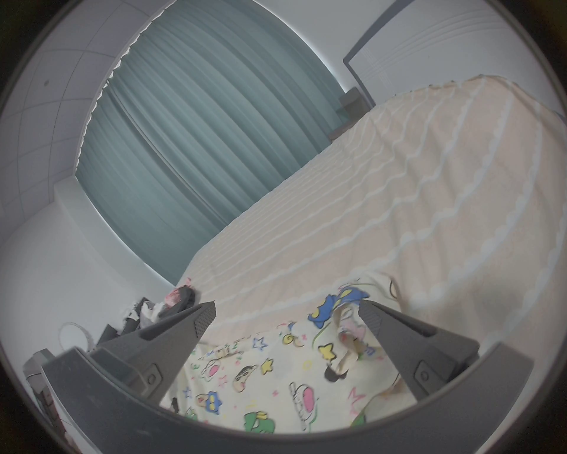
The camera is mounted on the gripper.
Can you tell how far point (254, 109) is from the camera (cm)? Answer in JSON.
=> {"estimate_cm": 108.5}
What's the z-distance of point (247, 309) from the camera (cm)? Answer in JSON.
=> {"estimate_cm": 29.2}
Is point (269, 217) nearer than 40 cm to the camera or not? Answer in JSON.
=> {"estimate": false}
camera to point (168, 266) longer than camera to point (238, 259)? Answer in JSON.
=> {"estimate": true}
